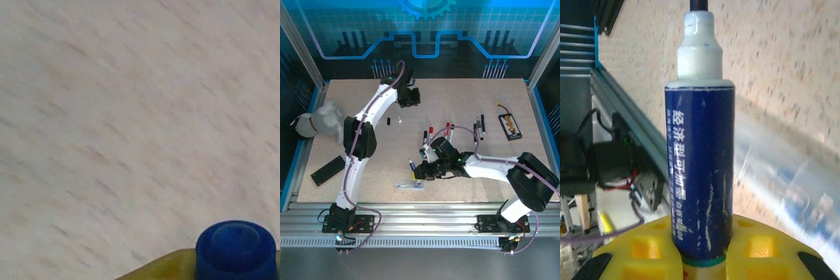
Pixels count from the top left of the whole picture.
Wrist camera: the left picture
The range from the camera to the small blue pen cap @ x=235, y=253 is 8 cm.
The real-world distance between point x=188, y=133 and the small blue pen cap @ x=235, y=253 is approximately 12 cm.
From the look of it, point x=17, y=250 is 19 cm from the camera.
The distance from the camera to point x=24, y=97 comes out to 18 cm.
A straight line from point x=50, y=14 to point x=229, y=35 would be 7 cm long.
Point x=229, y=35 is at a depth of 19 cm.
Looking through the camera, point x=50, y=14 is about 18 cm away.
